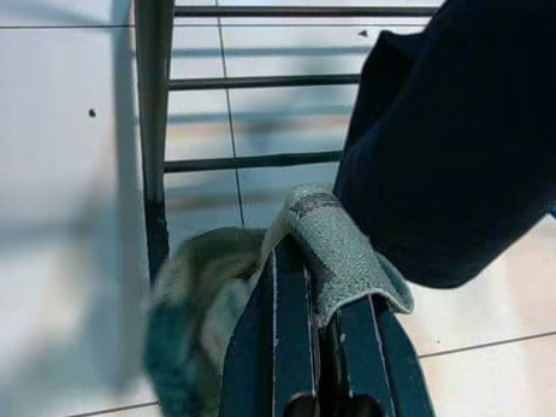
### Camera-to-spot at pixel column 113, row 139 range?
687 millimeters.

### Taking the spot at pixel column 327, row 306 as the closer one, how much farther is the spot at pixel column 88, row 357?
534 millimeters.

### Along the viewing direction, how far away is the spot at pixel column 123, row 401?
609 millimeters.

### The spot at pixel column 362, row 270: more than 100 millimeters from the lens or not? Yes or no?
No.

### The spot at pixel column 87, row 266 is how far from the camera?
638 millimeters.

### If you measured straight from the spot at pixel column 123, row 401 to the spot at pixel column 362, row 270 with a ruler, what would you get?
610 millimeters.

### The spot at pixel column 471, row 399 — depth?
708 millimeters.

